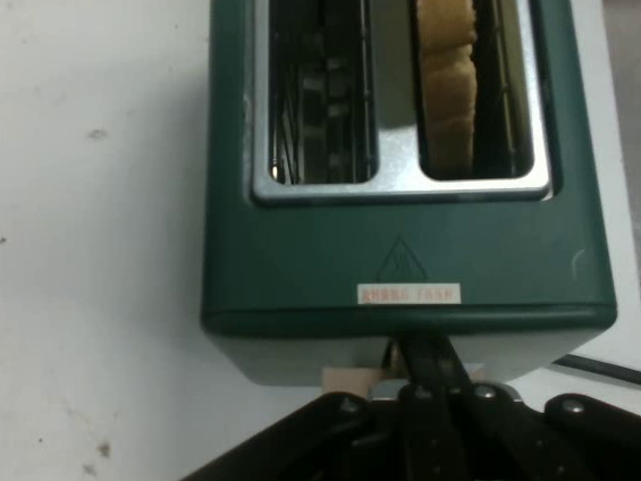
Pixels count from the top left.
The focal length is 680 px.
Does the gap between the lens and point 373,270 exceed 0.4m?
no

